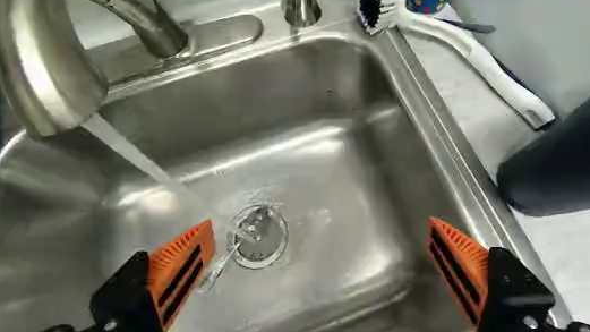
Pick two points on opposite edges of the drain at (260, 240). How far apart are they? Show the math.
True size: about 11.3 cm
Edge pixels: (260, 205), (260, 267)
Size in the image = 267 - 205 = 62 px
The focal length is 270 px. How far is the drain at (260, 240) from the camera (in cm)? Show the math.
Distance = focal length * true size / size in the image = 270 * 11.3 / 62 = 49.2 cm
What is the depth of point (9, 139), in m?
0.349
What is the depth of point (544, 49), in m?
0.296
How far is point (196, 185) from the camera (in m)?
0.524
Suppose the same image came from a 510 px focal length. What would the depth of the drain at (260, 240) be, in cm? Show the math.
Distance = focal length * true size / size in the image = 510 * 11.3 / 62 = 93.0 cm
